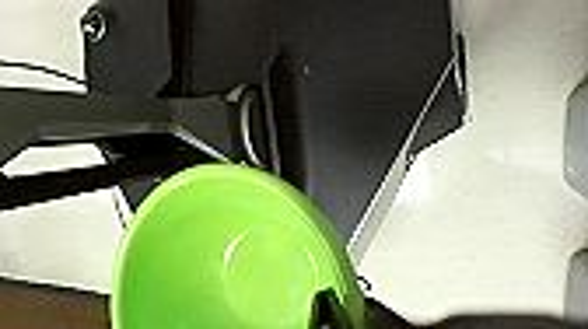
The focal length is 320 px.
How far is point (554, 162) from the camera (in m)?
0.585
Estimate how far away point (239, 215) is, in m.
0.171
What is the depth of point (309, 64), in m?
0.419
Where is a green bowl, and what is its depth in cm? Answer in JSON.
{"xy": [236, 253], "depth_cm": 18.1}
